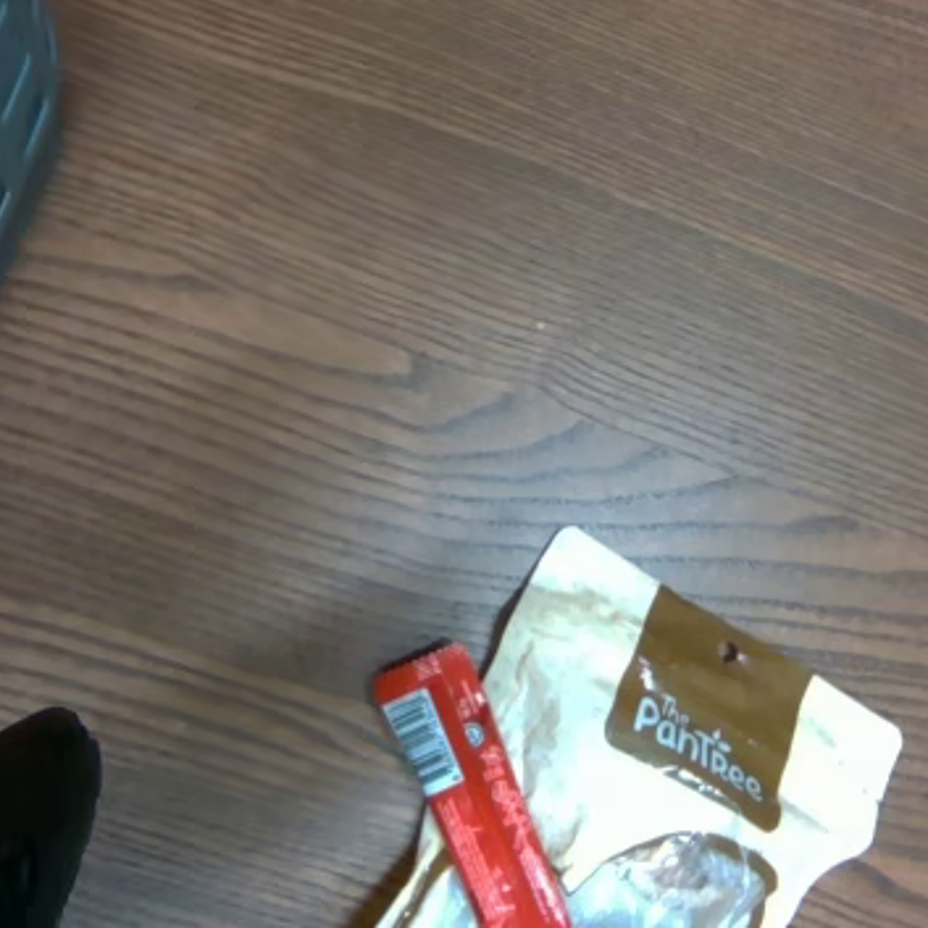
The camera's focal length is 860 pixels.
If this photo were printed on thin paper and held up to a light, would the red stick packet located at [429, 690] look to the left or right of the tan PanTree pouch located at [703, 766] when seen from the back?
right
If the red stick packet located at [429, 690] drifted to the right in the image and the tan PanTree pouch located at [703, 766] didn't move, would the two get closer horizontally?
yes
